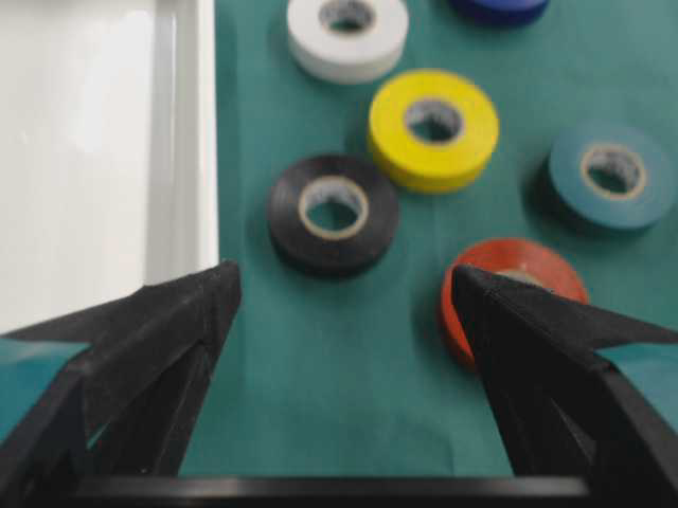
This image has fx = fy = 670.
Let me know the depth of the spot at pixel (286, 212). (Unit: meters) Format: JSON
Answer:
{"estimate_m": 0.354}
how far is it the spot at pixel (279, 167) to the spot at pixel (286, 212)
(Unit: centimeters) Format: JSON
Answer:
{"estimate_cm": 4.5}
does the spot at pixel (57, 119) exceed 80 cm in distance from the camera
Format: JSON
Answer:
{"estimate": false}
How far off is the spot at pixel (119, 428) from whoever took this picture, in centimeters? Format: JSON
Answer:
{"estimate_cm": 12.9}
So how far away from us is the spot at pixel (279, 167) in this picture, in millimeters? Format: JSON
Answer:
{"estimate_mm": 390}
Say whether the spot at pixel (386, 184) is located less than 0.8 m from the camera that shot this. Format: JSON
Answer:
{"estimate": true}
